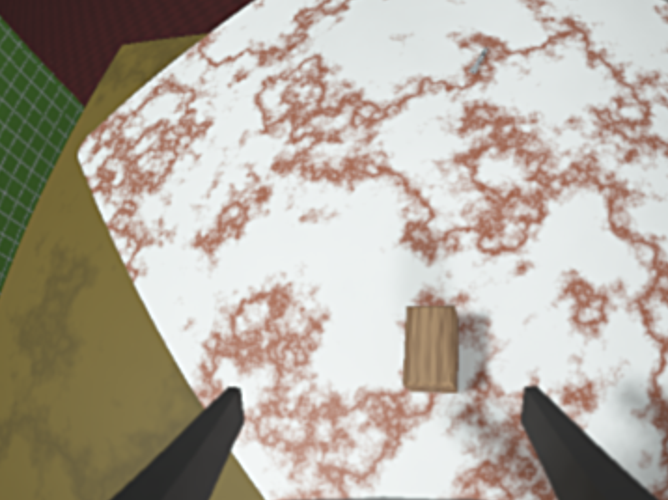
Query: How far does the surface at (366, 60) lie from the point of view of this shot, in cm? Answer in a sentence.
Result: The surface at (366, 60) appears at a camera distance of 32.0 cm.
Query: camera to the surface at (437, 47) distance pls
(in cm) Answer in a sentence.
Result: From the lens, the surface at (437, 47) is about 30.7 cm away.
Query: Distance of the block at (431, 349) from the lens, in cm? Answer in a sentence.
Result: The picture puts the block at (431, 349) at a depth of 20.2 cm.
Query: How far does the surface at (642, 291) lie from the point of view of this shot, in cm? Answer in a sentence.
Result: The distance from the camera to the surface at (642, 291) comes out to 20.8 cm.
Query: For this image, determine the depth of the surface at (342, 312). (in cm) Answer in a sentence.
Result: The surface at (342, 312) appears at a camera distance of 25.3 cm.
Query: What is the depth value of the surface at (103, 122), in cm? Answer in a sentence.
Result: From where the picture was taken, the surface at (103, 122) is about 38.3 cm away.
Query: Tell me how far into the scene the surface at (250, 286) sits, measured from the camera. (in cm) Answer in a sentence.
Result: The estimated depth of the surface at (250, 286) from the camera is 27.5 cm.
